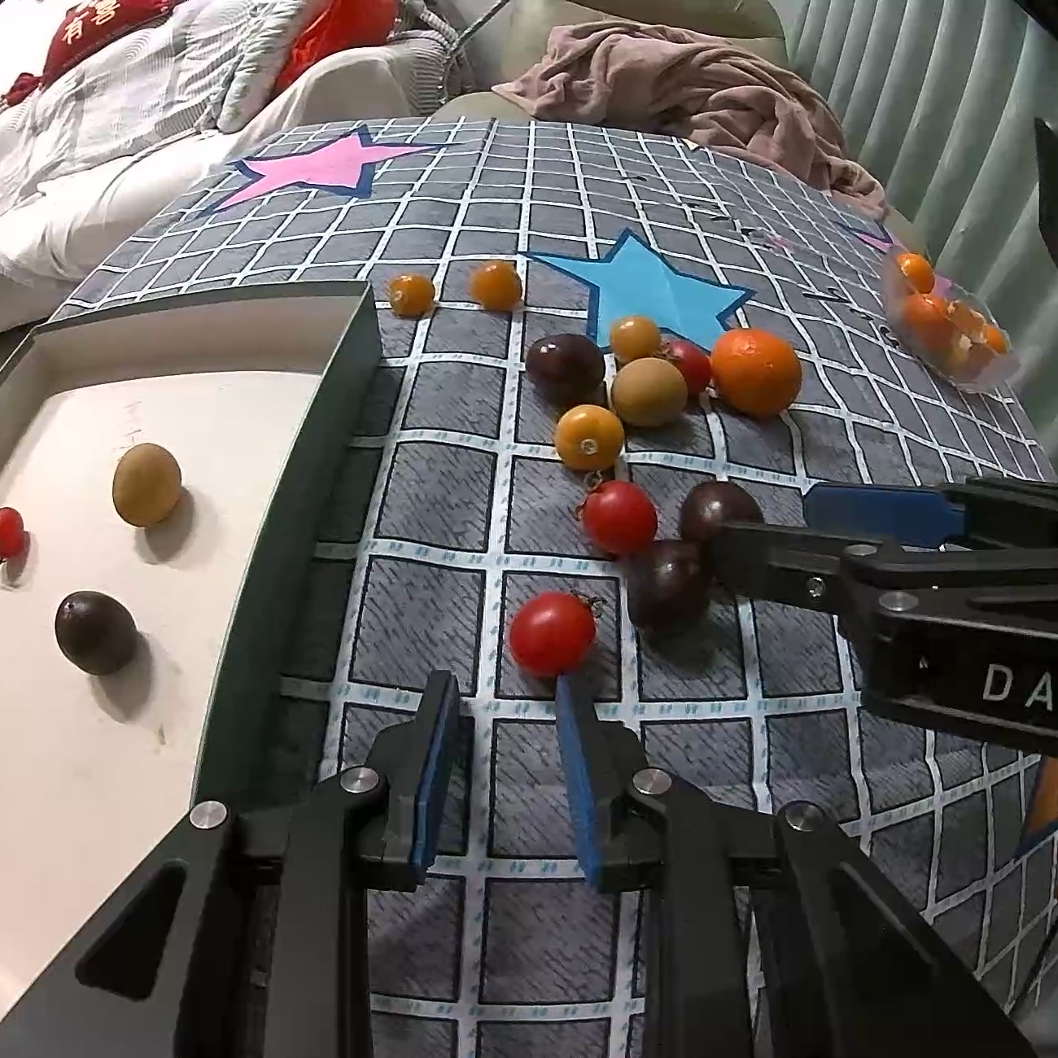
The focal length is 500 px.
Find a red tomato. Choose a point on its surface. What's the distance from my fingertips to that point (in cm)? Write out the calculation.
Where the fingertips would meet: at (506, 687), depth ≈ 13.1 cm
Red tomato: at (553, 630), depth ≈ 12.0 cm
Ahead = object depth - fingertip depth = 12.0 - 13.1 = -1.1 cm
Right of the fingertips ≈ 1.1 cm
Down from the fingertips ≈ -1.7 cm
Distance = sqrt(ahead^2 + right^2 + down^2) = sqrt((-1.1)^2 + 1.1^2 + (-1.7)^2) = 2.3 cm
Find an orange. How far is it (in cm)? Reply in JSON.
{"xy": [756, 369], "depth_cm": 16.5}
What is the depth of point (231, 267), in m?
0.228
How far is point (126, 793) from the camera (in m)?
0.101
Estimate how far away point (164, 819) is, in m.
0.100
